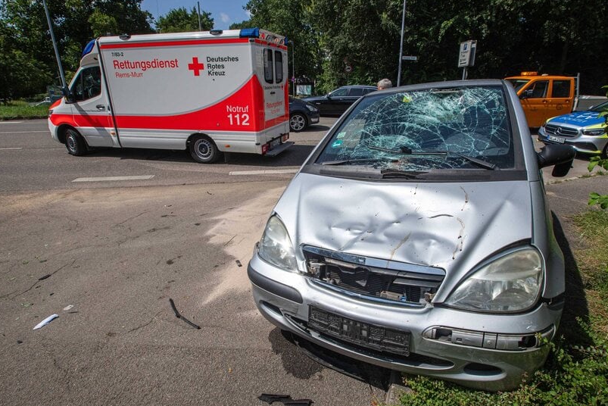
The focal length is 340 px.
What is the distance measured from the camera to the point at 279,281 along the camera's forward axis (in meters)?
1.97

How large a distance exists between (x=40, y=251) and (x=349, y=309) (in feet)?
13.6

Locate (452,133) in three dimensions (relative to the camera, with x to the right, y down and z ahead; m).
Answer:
(1.13, -0.53, 2.55)

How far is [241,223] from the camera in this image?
4.77 metres

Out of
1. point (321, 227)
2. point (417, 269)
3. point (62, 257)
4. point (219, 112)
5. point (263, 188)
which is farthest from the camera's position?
point (219, 112)

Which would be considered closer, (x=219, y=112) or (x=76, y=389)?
(x=76, y=389)

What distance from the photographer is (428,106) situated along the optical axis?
9.38 ft

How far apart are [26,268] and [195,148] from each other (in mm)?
5012

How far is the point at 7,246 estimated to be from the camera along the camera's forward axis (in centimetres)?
431

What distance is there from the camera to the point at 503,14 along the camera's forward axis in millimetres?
19654

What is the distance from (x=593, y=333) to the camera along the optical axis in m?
2.16

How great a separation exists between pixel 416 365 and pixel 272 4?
131 feet

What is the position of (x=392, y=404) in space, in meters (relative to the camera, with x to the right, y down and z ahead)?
(0.49, 1.10, 1.81)

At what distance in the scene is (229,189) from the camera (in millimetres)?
6413

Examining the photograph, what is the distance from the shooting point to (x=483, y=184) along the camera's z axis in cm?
197

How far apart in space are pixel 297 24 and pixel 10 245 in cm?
3482

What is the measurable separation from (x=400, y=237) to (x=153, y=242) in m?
3.44

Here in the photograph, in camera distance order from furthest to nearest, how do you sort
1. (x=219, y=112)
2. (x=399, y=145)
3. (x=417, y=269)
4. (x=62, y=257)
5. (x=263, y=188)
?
(x=219, y=112) → (x=263, y=188) → (x=62, y=257) → (x=399, y=145) → (x=417, y=269)

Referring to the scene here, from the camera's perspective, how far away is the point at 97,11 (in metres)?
30.9

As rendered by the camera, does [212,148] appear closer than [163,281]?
No

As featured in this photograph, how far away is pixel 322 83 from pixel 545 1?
16108 mm

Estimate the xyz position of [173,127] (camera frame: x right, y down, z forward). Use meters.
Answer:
(-3.05, -1.77, 8.13)

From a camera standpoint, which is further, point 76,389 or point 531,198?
point 76,389
